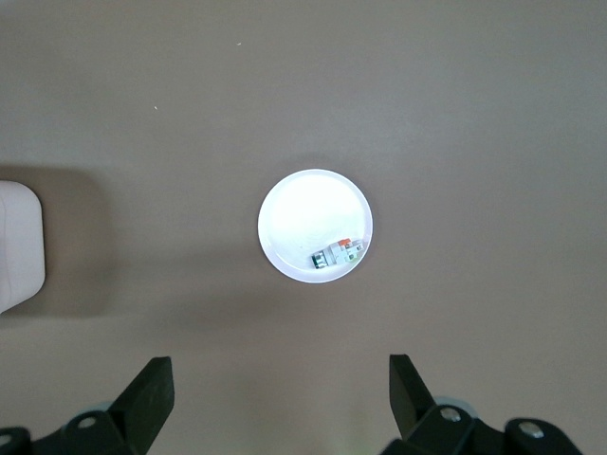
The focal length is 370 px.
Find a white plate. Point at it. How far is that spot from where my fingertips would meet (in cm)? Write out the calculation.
Where the fingertips would meet: at (281, 362), depth ≈ 16.4 cm
White plate: at (315, 209), depth ≈ 59.7 cm
Forward = object depth − fingertip depth = 59.7 − 16.4 = 43.3 cm
Right of the fingertips ≈ 2.6 cm
Down from the fingertips ≈ -9.2 cm
Straight-line distance = √(forward² + right² + down²) = √(43.3² + 2.6² + (-9.2)²) = 44.3 cm
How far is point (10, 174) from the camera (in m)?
0.60
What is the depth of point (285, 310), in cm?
62.5
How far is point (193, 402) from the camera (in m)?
0.65
